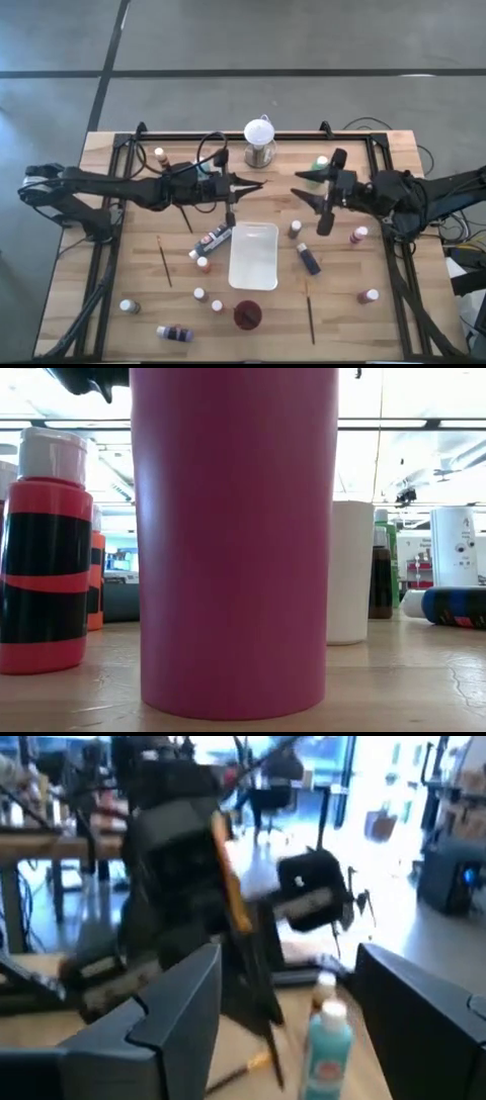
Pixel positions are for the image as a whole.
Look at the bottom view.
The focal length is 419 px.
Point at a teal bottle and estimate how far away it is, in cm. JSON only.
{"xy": [326, 1049], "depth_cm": 44.4}
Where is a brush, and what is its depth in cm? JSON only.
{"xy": [236, 910], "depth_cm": 24.6}
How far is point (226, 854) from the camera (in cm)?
25.5
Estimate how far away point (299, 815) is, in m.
4.922
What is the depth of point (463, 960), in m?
2.722
